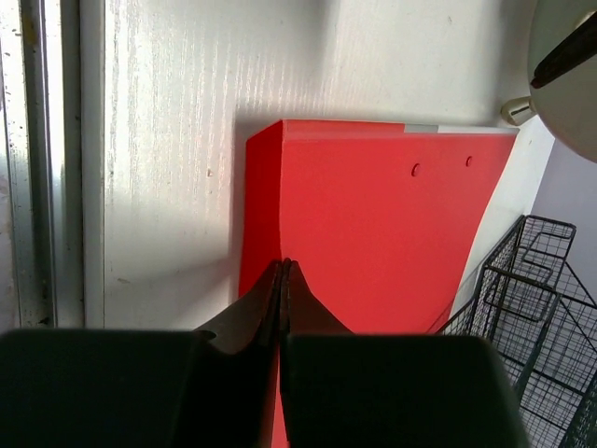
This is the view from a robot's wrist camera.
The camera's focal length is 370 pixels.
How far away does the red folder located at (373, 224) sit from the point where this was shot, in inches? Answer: 8.6
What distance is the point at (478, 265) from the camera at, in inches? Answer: 18.4
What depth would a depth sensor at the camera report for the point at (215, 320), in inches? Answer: 3.4
